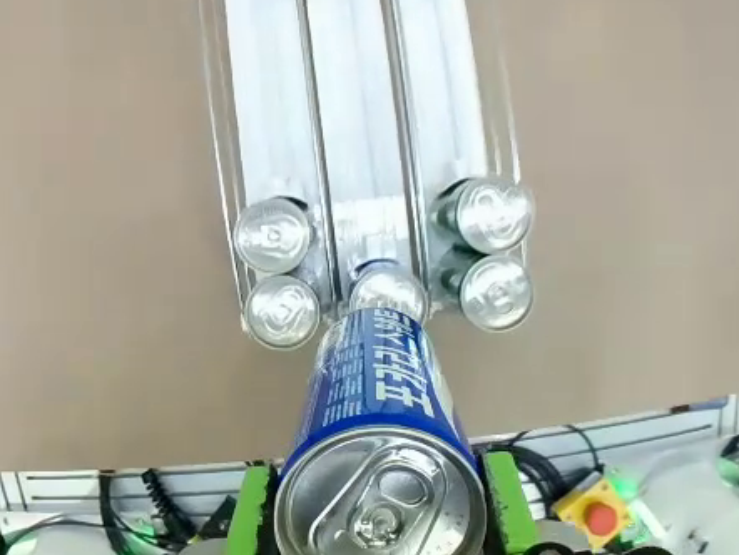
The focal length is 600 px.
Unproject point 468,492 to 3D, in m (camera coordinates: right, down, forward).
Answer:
(0.024, 0.050, 0.133)

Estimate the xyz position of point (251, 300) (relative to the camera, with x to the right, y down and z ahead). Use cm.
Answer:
(-8.1, 1.5, 40.8)

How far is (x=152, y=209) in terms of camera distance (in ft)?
1.721

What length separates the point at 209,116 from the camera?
518 mm

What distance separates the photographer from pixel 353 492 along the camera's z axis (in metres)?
0.135

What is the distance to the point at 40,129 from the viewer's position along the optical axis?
20.13 inches

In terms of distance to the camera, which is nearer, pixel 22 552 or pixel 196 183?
pixel 196 183

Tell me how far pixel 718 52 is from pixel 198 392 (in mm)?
624

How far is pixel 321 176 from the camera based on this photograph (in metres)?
0.520

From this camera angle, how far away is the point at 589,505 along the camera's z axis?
2.136ft

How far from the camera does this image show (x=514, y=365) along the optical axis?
0.551m

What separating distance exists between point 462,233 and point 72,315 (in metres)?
0.377

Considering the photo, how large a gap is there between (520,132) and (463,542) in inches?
17.84

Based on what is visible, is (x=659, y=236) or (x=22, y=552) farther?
(x=22, y=552)

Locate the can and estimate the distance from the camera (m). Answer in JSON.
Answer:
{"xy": [380, 497], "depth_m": 0.135}

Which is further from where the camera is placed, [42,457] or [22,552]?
[22,552]

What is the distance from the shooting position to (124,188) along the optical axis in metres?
0.521

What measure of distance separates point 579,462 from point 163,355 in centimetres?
52.2
